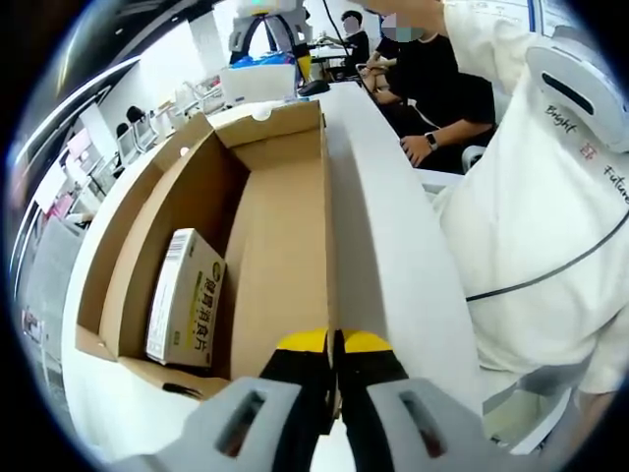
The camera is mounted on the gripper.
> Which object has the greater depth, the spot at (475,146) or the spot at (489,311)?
the spot at (475,146)
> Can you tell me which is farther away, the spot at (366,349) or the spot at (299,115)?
the spot at (299,115)
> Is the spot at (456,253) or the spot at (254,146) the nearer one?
the spot at (456,253)
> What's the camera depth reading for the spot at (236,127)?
22.8 cm
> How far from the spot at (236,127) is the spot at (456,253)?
32.0 cm
